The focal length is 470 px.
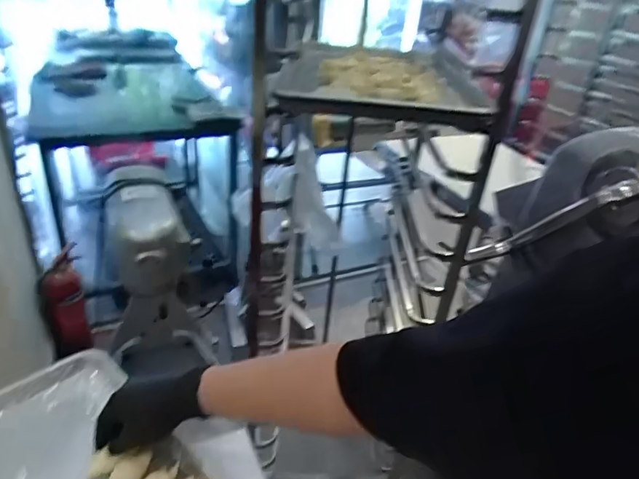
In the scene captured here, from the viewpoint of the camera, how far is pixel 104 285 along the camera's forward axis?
207.9 cm

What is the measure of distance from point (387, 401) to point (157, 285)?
1.38 m

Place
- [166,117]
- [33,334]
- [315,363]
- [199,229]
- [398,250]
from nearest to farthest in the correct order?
[315,363], [33,334], [398,250], [166,117], [199,229]

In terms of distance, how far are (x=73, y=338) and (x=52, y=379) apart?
1.57 meters

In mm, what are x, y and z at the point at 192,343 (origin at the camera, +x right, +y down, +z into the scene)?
(-539, 440, 2006)

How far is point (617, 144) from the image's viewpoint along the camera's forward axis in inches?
38.49

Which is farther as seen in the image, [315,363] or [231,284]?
[231,284]

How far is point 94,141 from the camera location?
2291mm

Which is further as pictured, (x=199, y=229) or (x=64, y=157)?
(x=199, y=229)

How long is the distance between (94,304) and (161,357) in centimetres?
38.7

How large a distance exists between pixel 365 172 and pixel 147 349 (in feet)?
4.91

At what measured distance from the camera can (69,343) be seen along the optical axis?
2046mm

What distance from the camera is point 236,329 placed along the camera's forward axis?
95.51 inches

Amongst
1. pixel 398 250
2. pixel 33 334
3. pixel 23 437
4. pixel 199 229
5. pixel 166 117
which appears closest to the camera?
pixel 23 437

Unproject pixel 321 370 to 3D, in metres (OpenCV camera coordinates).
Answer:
(0.002, 0.145, 0.526)

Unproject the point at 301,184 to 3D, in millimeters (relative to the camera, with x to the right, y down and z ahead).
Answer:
(-49, -150, 1291)

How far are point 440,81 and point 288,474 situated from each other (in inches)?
47.27

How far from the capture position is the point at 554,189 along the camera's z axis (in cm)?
103.9

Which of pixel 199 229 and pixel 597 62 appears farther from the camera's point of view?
pixel 199 229

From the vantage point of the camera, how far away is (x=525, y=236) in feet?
3.39

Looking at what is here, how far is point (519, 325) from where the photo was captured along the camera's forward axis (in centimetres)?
34.8

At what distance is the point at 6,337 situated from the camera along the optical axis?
1.46 metres

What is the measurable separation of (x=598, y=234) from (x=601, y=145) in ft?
0.66
